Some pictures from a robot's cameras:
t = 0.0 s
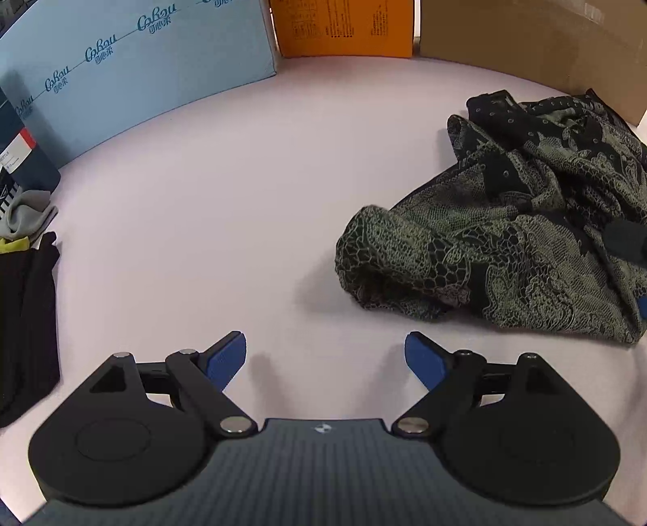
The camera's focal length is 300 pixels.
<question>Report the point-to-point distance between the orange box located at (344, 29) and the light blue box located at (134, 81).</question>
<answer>~27.9 centimetres</answer>
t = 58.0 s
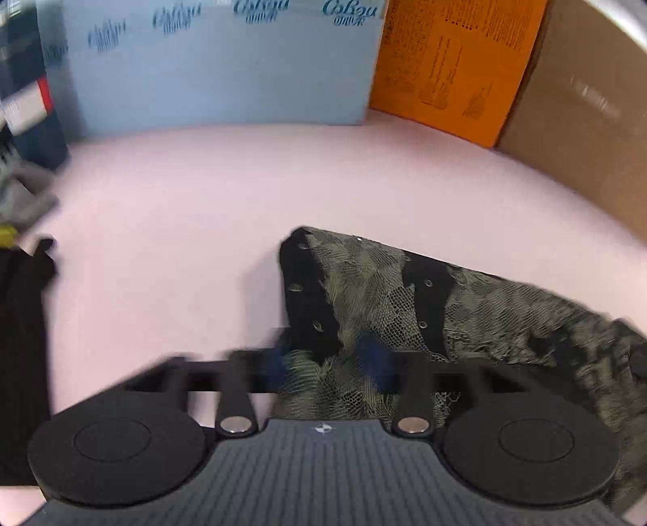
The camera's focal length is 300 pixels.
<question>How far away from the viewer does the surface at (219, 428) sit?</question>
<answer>~6.2 centimetres</answer>
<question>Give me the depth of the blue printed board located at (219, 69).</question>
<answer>~25.3 centimetres</answer>
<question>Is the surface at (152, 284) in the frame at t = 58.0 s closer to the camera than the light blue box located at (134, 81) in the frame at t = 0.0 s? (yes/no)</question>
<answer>Yes</answer>
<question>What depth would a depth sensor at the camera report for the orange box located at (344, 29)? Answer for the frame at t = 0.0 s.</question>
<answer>~30.9 centimetres</answer>
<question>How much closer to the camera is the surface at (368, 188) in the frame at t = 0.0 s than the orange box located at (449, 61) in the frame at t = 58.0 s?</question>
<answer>6.7 centimetres</answer>
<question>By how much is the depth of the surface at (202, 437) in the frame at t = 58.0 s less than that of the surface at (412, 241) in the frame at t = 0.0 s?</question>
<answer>9.9 centimetres</answer>
